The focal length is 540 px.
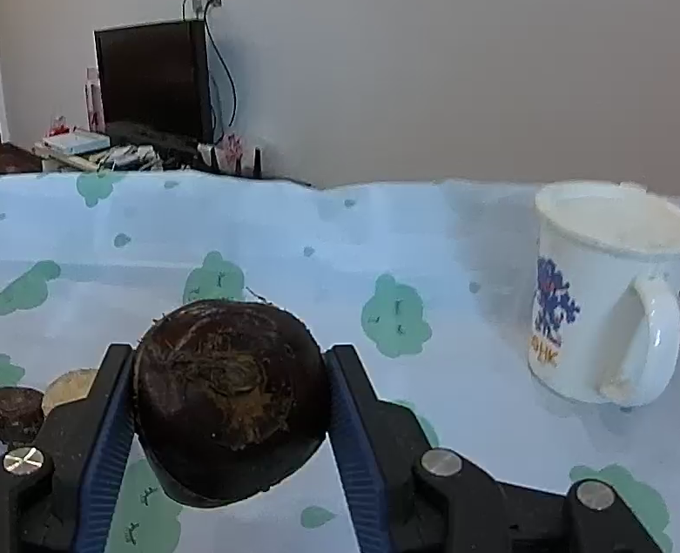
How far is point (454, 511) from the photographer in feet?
0.235

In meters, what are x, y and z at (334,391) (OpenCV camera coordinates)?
(-0.001, 0.024, 0.111)

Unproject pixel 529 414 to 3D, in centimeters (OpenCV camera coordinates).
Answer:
(10.1, 7.2, 26.2)

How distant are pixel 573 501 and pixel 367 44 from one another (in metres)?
1.455

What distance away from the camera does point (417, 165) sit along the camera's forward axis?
1.415 meters

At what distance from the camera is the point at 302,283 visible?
359 millimetres

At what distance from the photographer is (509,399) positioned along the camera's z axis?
0.273m

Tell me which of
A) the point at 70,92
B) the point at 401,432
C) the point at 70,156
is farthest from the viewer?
the point at 70,92

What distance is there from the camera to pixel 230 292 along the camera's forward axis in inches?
14.04

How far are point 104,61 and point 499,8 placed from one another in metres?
1.685

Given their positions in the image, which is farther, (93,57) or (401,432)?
(93,57)

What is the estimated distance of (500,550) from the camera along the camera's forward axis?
64 mm

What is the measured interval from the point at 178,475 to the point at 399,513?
0.050 m

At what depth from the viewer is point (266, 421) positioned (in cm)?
10.2

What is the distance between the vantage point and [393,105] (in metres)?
1.392

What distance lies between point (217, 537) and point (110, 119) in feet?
7.488

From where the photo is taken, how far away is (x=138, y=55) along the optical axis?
1.834 m

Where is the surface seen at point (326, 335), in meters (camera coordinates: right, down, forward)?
(-0.007, 0.036, 0.327)

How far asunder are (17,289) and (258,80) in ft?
4.861

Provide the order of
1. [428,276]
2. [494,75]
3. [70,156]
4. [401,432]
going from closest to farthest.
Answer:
[401,432] → [428,276] → [494,75] → [70,156]

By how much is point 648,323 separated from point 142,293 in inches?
12.11

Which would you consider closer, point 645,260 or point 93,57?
point 645,260

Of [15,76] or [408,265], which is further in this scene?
[15,76]
